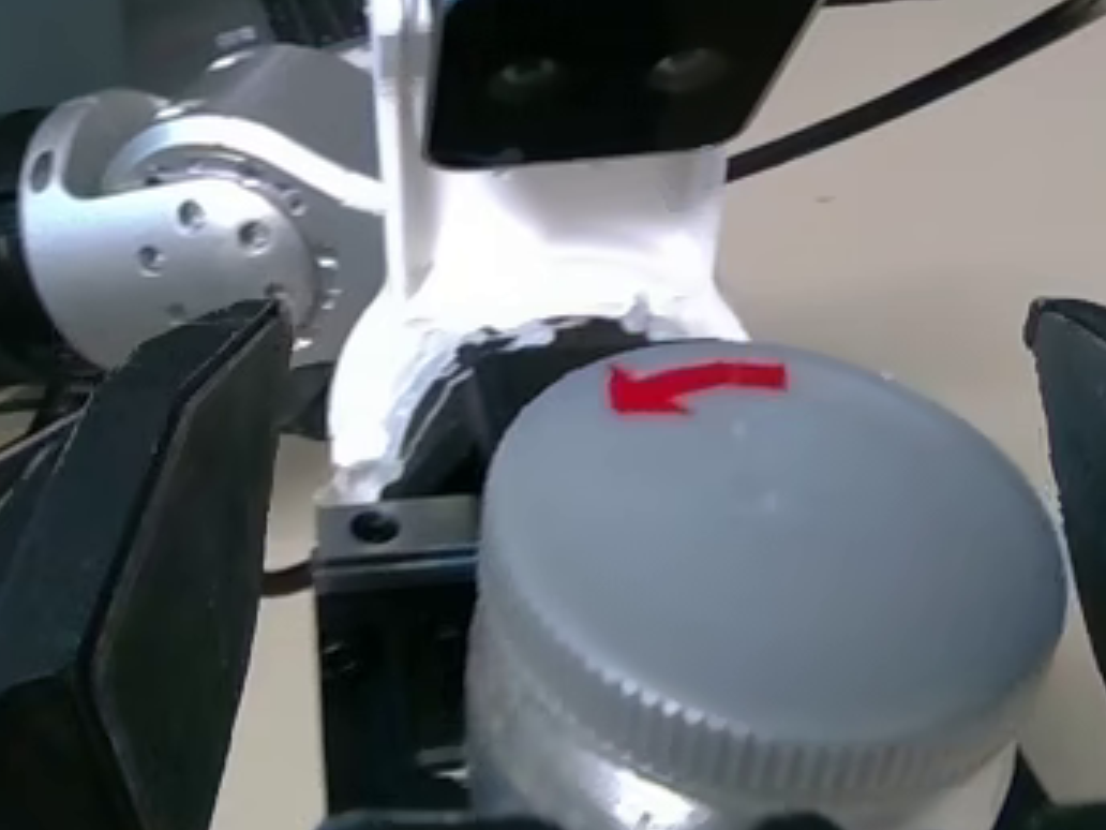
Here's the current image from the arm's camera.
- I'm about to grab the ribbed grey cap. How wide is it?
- approx. 4.7 cm
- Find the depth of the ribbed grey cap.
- approx. 10.1 cm
